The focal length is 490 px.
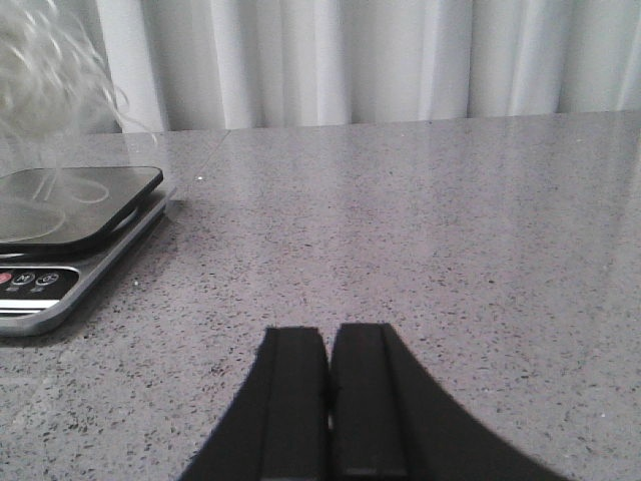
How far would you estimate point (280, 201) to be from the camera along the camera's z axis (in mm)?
446

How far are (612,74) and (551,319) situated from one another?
55.0 cm

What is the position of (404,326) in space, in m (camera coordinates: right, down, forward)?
(0.048, 0.054, 0.275)

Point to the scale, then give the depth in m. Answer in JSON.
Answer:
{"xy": [70, 235], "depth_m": 0.311}

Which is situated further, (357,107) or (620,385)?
(357,107)

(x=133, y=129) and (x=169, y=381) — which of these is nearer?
(x=169, y=381)

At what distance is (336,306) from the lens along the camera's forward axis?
295mm

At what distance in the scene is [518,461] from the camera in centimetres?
6.5

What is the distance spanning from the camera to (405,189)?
18.10 inches

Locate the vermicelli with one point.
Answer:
(45, 70)

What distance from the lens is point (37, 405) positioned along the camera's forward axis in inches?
9.19

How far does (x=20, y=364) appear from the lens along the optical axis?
0.851 ft

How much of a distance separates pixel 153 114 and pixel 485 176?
460mm

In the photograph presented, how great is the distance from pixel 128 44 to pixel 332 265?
1.595 feet

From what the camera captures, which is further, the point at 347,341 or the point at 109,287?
the point at 109,287

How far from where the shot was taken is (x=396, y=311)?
288 millimetres

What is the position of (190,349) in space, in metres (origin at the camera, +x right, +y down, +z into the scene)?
(-0.068, 0.064, 0.265)

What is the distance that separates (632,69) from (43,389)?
75.7cm

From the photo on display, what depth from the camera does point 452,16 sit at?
642mm
